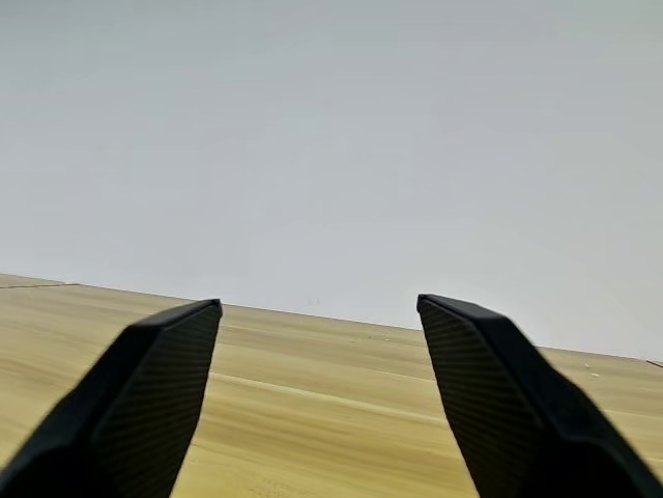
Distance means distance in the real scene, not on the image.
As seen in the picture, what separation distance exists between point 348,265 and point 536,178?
340mm

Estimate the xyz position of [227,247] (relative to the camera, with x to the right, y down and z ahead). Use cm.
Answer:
(-22.2, -4.2, 67.6)

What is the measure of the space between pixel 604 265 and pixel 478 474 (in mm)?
592

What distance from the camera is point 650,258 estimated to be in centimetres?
48.7

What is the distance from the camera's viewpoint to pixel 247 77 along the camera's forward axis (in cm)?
60.1

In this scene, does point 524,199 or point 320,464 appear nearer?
point 320,464

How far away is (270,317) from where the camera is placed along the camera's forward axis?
638 millimetres

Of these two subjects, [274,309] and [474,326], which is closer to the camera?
[474,326]

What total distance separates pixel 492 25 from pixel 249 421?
637mm

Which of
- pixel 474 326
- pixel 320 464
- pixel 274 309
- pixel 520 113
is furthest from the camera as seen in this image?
pixel 274 309

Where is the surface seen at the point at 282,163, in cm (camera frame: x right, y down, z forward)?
(-9.4, -20.2, 61.1)

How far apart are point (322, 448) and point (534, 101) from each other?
22.20 inches

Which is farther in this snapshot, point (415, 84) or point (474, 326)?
point (415, 84)

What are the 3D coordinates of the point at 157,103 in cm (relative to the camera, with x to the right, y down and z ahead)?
(-36.3, -34.5, 66.4)

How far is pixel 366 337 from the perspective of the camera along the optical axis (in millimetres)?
565

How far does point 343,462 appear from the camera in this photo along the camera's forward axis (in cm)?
25.3

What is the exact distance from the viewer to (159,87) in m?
0.657

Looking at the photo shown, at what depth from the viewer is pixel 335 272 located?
0.619 m

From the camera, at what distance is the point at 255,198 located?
64.1cm

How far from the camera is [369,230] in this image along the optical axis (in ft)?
1.917

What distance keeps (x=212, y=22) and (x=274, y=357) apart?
0.632 m

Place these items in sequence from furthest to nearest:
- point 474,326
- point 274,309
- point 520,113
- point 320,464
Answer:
point 274,309, point 520,113, point 320,464, point 474,326

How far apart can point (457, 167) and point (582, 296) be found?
295 mm
